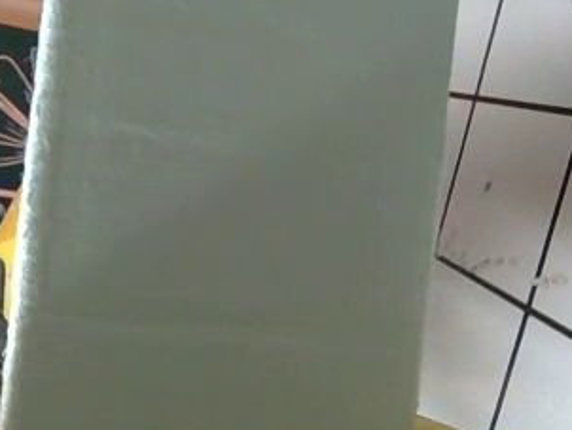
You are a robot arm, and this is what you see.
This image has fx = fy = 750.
The vector from the surface at (x=31, y=250) to the surface at (x=536, y=171) has a length of 15 inches.
Between the surface at (x=404, y=182) and the surface at (x=536, y=171), the more distant from the lens is the surface at (x=536, y=171).
The surface at (x=139, y=74) appears at a camera distance of 3 inches.
From the viewpoint of this photo, the surface at (x=235, y=103) is 3 inches away.
In camera coordinates, the surface at (x=364, y=184) has a depth of 3 inches.
Along the camera's viewing axis, the surface at (x=31, y=250) is 3 inches out.
In the real scene, the surface at (x=139, y=74) and the surface at (x=364, y=184) are separated by 1 inch, point to point.
